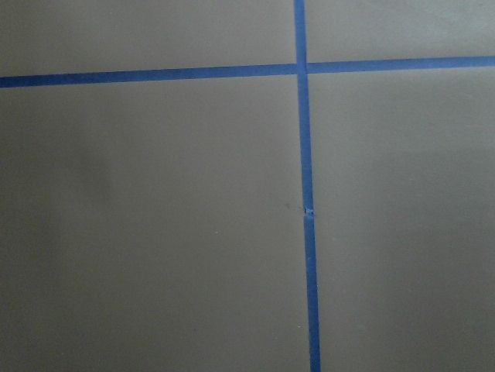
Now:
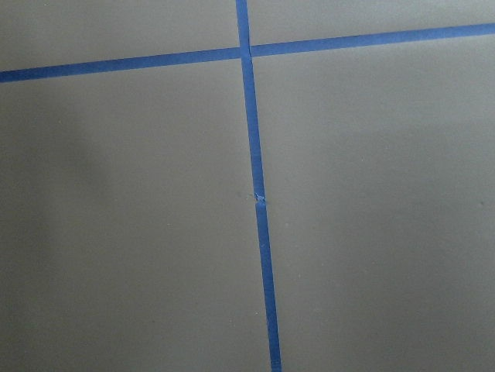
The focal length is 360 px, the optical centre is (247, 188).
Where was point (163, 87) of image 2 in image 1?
[220, 97]
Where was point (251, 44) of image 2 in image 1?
[307, 61]
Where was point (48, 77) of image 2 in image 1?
[108, 82]
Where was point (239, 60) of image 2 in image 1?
[295, 75]
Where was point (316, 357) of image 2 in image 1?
out of view
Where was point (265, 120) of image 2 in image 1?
[317, 135]
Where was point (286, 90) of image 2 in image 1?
[339, 107]
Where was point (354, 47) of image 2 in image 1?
[406, 70]
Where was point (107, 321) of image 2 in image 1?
[147, 327]
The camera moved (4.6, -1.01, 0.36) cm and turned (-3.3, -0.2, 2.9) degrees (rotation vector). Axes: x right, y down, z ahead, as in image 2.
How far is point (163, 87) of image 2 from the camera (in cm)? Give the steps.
Same point in image 1: (220, 97)
Lens distortion: small
Without the rotation = (220, 97) rotated by (3.3, 0.2, -2.9) degrees = (216, 76)
Parallax in x = 216 − 163 = 53 px
Pixels from centre = 216 − 247 = -31 px
Depth = (focal length × move right − pixels from centre × move ahead) / parallax = (360 × 4.6 − (-31) × 0.36) / 53 = (1656 − (-11.16)) / 53 = 1667.16 / 53 = 31.5 cm
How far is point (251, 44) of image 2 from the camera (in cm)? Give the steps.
Same point in image 1: (307, 61)
Lens distortion: small
Without the rotation = (307, 61) rotated by (3.3, 0.2, -2.9) degrees = (302, 34)
Parallax in x = 302 − 251 = 51 px
Pixels from centre = 302 − 247 = 55 px
Depth = (focal length × move right − pixels from centre × move ahead) / parallax = (360 × 4.6 − 55 × 0.36) / 51 = (1656 − 19.8) / 51 = 1636.2 / 51 = 32.1 cm
